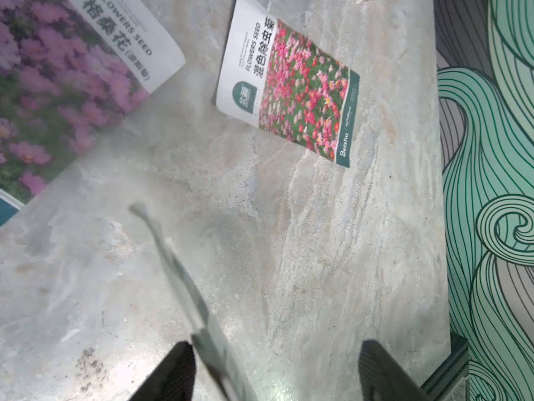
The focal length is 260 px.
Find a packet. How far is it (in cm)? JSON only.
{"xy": [287, 88], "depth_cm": 26.1}
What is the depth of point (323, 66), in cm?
28.3
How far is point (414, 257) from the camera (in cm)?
40.3
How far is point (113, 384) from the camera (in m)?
0.186
